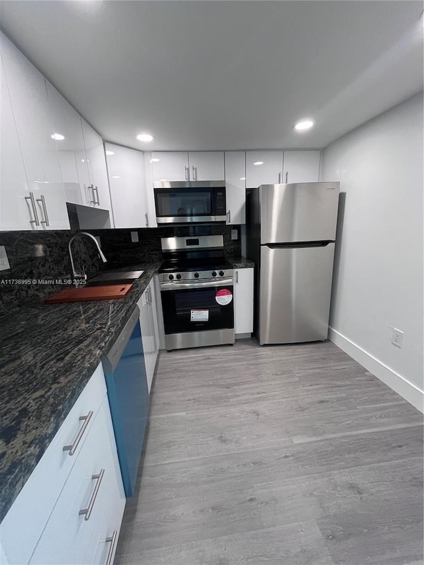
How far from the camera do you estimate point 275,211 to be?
2072 millimetres

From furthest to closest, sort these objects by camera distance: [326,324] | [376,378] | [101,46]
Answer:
[326,324]
[376,378]
[101,46]

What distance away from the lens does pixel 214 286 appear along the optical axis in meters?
2.25

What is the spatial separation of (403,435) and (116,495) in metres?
1.70

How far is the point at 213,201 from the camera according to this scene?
2264mm

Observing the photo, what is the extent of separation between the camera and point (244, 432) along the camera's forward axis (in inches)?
56.3

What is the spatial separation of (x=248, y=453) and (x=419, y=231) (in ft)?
6.13

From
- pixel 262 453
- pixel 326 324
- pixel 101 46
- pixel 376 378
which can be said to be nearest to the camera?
pixel 101 46

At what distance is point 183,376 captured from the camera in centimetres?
198

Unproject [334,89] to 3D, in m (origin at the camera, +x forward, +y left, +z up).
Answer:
(1.32, -0.76, 1.19)

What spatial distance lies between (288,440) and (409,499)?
0.58 metres

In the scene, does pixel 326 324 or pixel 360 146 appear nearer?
pixel 360 146

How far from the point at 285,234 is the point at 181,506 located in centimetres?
211

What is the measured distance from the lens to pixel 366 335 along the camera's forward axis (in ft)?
6.52

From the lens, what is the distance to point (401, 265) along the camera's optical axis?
162cm

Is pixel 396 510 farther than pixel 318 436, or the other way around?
pixel 318 436

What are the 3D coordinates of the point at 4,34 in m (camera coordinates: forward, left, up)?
(0.86, 0.84, 1.00)

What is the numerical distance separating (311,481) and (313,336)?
1.48 m

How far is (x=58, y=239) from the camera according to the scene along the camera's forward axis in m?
1.62

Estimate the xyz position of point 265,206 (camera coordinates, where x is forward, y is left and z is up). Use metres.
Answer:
(2.06, -0.52, 0.73)

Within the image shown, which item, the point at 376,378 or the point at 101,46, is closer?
the point at 101,46

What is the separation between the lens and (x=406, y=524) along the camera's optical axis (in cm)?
98

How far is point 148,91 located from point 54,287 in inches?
55.0
